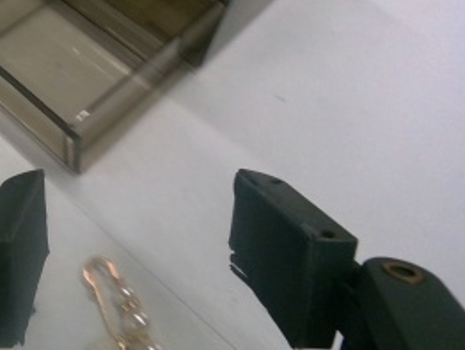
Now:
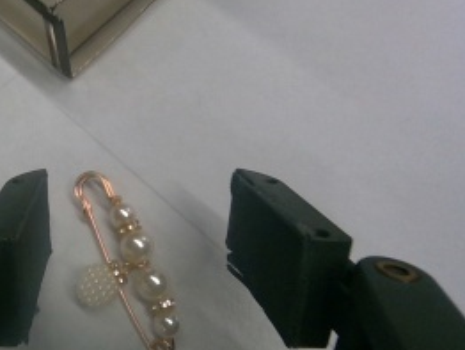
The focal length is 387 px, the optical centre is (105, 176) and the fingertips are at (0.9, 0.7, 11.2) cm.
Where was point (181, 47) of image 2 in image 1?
[170, 148]
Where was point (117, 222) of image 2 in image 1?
[120, 300]
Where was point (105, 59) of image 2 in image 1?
[107, 158]
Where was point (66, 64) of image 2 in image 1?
[77, 162]
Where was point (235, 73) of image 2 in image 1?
[214, 172]
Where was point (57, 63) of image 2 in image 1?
[69, 161]
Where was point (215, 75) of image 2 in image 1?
[198, 173]
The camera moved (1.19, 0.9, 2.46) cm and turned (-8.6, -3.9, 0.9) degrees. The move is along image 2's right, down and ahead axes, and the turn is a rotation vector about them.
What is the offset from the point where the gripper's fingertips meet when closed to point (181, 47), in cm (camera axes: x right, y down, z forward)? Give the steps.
In image 1: (170, 148)
Lens distortion: small
With the camera's turn undone = (170, 148) rotated by (8.6, 3.9, -0.9) degrees = (198, 86)
Parallax in y = 86 − 47 = 39 px
Pixels from centre = 86 − 176 = -90 px
Depth = (focal length × move down − pixels from centre × move ahead) / parallax = (387 × 0.9 − (-90) × 2.46) / 39 = (348.3 − (-221.4)) / 39 = 569.7 / 39 = 14.6 cm
Right of the camera = (x − centre x) × depth / focal length = (181 − 105) × 14.6 / 387 = 2.9 cm
Down from the camera = (y − centre y) × depth / focal length = (47 − 176) × 14.6 / 387 = -4.9 cm
From the fingertips = (right, down, depth) − fingertips = (2.9, -4.9, 14.6) − (0.9, 0.7, 11.2) = (2.0, -5.6, 3.4) cm
Is that point where the fingertips would close? no
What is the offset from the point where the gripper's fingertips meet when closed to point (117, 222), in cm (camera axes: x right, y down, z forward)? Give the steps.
In image 1: (120, 300)
Lens distortion: small
With the camera's turn undone = (120, 300) rotated by (8.6, 3.9, -0.9) degrees = (147, 238)
Parallax in x = 147 − 117 = 30 px
Pixels from centre = 147 − 105 = 42 px
Depth = (focal length × move right − pixels from centre × move ahead) / parallax = (387 × 1.19 − 42 × 2.46) / 30 = (460.53 − 103.32) / 30 = 357.21 / 30 = 11.9 cm
Right of the camera = (x − centre x) × depth / focal length = (117 − 105) × 11.9 / 387 = 0.4 cm
Down from the camera = (y − centre y) × depth / focal length = (222 − 176) × 11.9 / 387 = 1.4 cm
From the fingertips = (right, down, depth) − fingertips = (0.4, 1.4, 11.9) − (0.9, 0.7, 11.2) = (-0.5, 0.7, 0.7) cm
Is that point where the fingertips would close? yes
